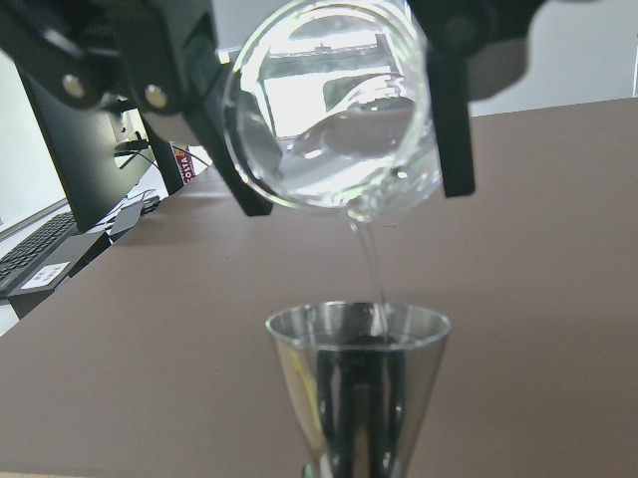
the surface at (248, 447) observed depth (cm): 35.5
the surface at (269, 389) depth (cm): 40.8
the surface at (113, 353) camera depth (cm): 49.8
